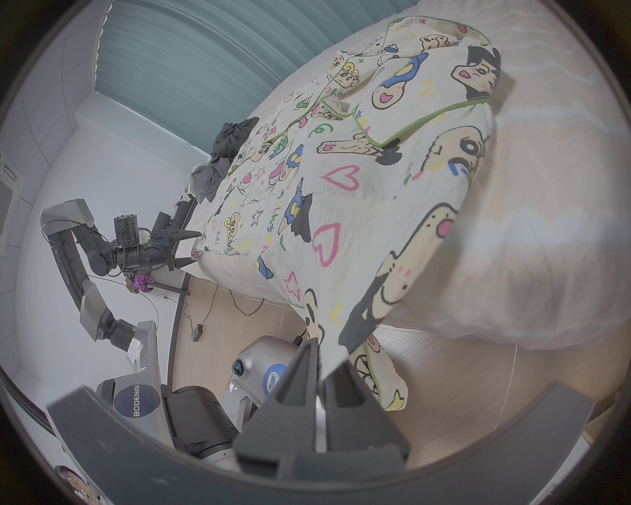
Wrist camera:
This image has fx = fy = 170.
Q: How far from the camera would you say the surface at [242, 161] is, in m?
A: ~0.373 m
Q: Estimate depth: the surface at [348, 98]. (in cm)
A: ~17.7 cm
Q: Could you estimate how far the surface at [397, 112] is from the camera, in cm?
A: ~8.8 cm
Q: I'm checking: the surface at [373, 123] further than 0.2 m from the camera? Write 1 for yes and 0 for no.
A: 0
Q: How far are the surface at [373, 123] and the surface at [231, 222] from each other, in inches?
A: ~9.3 in
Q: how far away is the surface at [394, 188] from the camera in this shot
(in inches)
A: ~4.2 in
